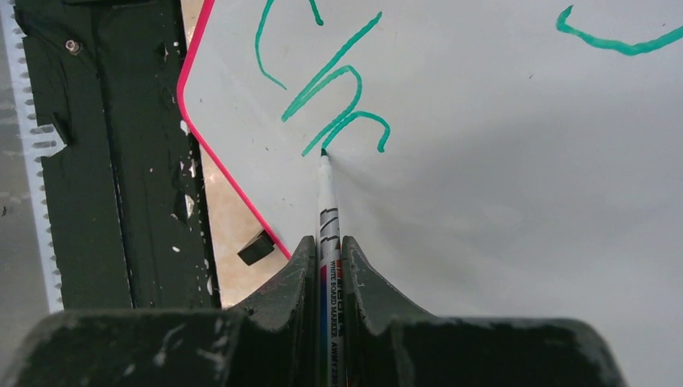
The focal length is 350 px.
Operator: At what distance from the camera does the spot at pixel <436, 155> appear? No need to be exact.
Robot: ~0.15 m.
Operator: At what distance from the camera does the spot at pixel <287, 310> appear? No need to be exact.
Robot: ~0.07 m.
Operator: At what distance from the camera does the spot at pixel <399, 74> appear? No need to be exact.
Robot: ~0.14 m.
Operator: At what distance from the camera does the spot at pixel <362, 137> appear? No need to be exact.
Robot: ~0.16 m.
